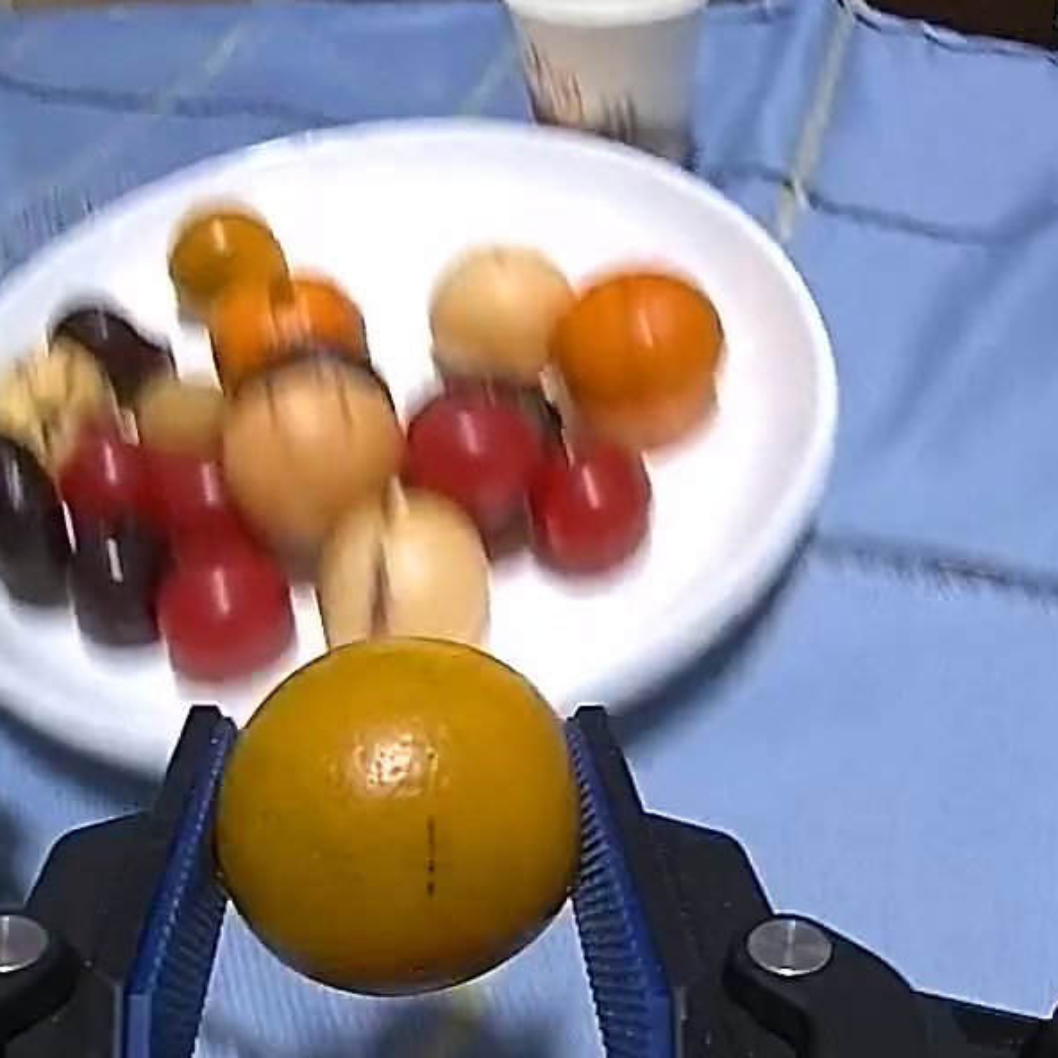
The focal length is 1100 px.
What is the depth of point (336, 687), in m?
0.107
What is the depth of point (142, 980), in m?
0.078
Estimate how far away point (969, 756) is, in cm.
22.1
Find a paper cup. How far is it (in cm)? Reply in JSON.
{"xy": [608, 20], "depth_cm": 33.3}
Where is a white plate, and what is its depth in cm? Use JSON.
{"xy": [379, 206], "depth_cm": 38.3}
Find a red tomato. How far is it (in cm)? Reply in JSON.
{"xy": [588, 495], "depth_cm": 25.4}
